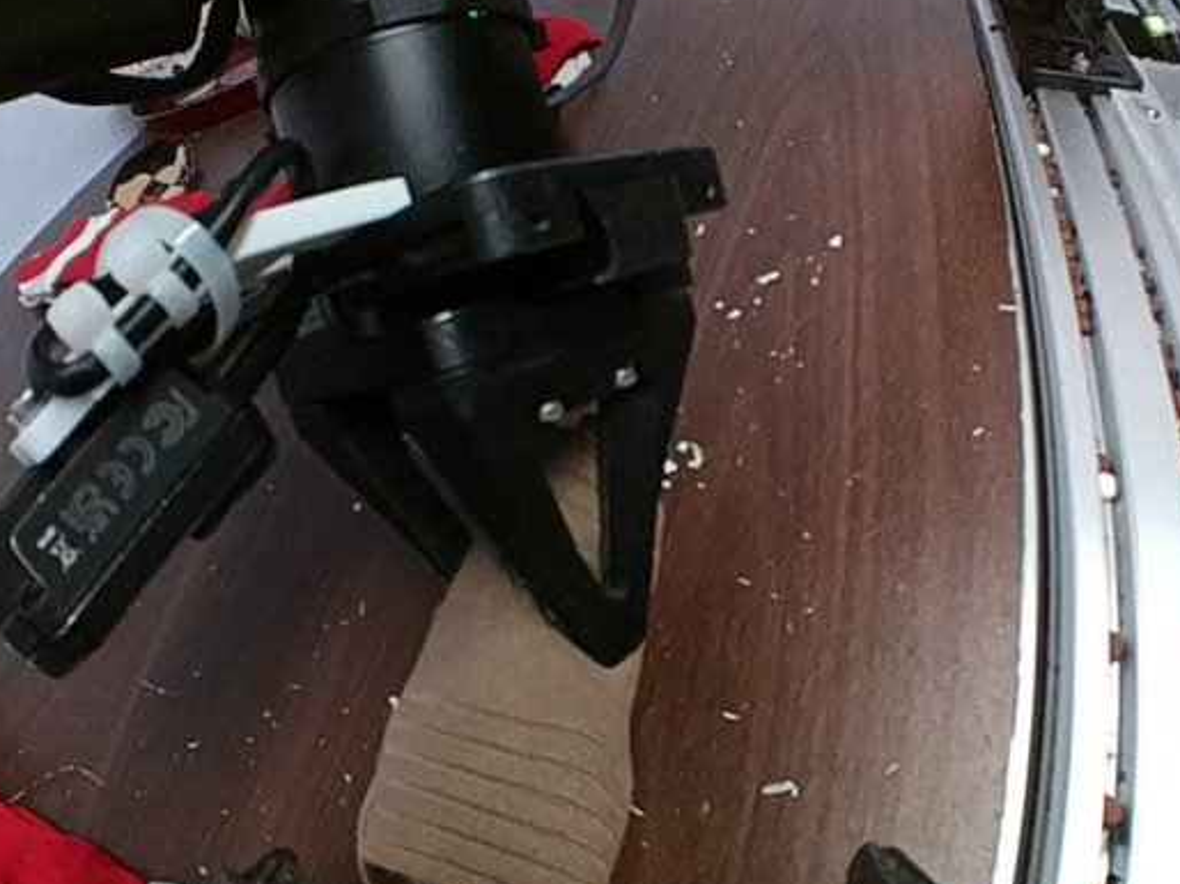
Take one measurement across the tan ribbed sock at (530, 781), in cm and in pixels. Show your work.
Actual size ≈ 5.2 cm
Endpoints: (386, 735), (628, 813)
Size in the image = √((628 − 386)² + (813 − 735)²) = 254 px
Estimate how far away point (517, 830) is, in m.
0.14
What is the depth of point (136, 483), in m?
0.10
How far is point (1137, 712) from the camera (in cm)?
14.6
